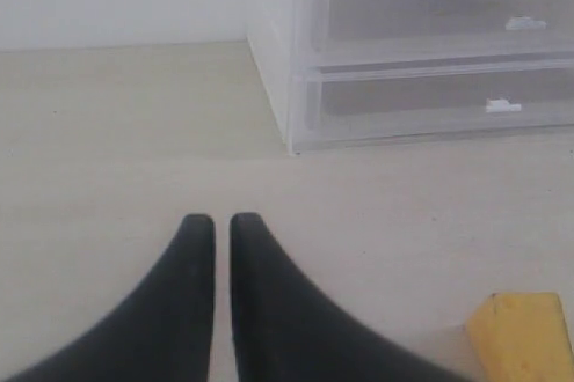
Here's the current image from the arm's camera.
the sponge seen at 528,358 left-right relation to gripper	Right.
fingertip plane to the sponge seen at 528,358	121 mm.
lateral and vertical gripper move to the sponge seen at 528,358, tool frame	Right 146 mm, down 133 mm.
